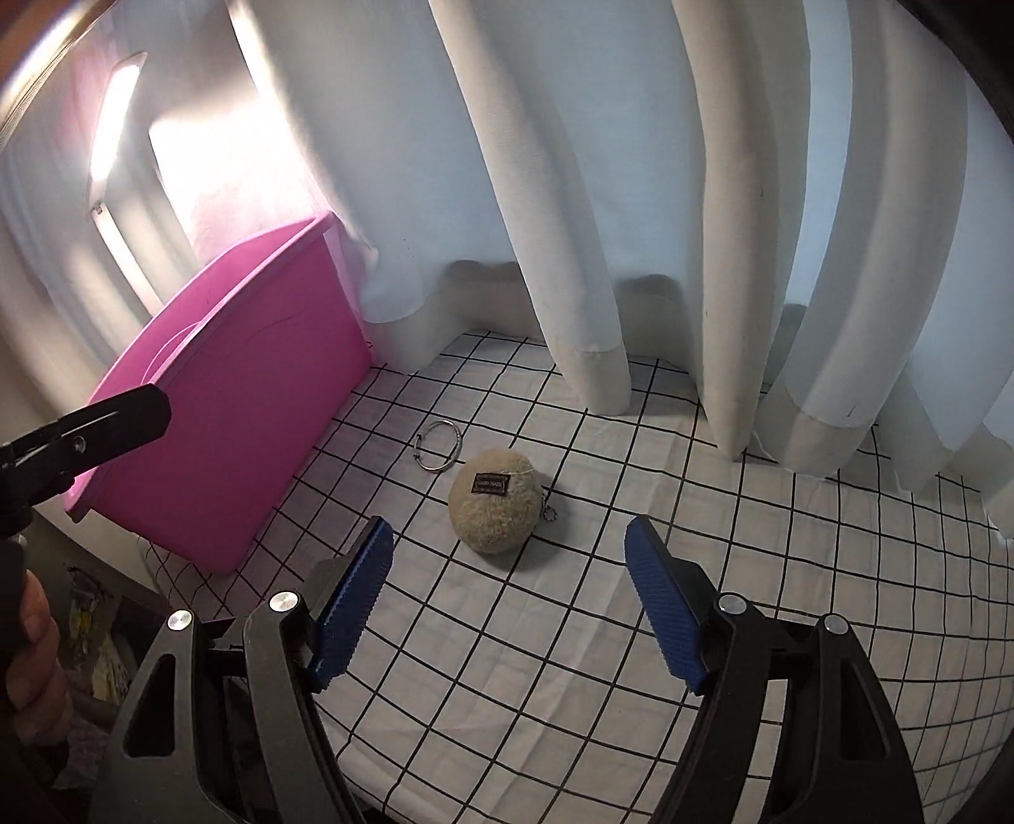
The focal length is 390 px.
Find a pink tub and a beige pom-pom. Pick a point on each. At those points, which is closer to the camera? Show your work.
Pink tub: at (258, 350), depth ≈ 27.2 cm
Beige pom-pom: at (491, 521), depth ≈ 23.6 cm
Depths: 23.6 < 27.2
Closer to the camera: beige pom-pom
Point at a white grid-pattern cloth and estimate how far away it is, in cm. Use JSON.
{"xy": [505, 688], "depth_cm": 19.4}
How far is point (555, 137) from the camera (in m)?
0.17
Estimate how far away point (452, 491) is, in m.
0.26
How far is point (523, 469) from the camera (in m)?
0.25
